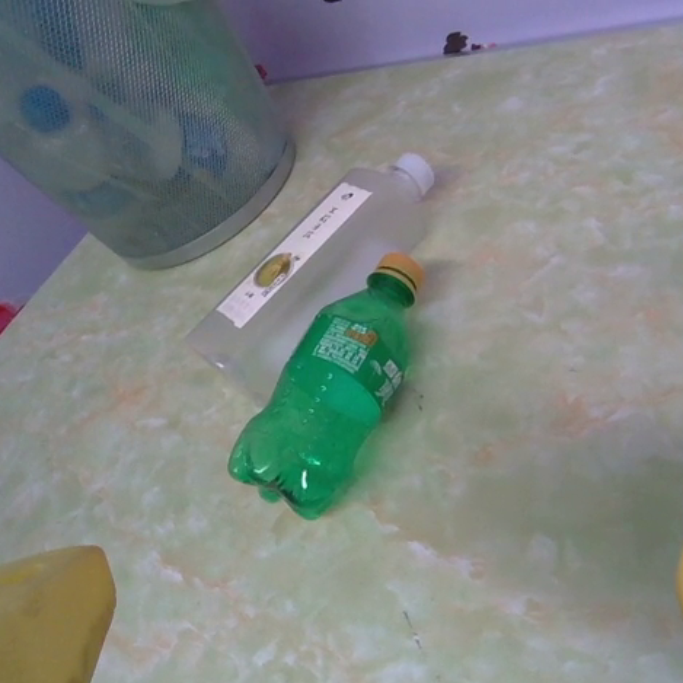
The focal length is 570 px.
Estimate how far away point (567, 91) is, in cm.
44.9
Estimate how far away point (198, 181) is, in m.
0.474
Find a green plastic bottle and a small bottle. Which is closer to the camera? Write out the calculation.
Green plastic bottle: pixel (296, 450), depth ≈ 28.0 cm
Small bottle: pixel (370, 217), depth ≈ 36.8 cm
Compare the depths: 28.0 < 36.8
Closer: green plastic bottle
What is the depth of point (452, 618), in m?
0.255
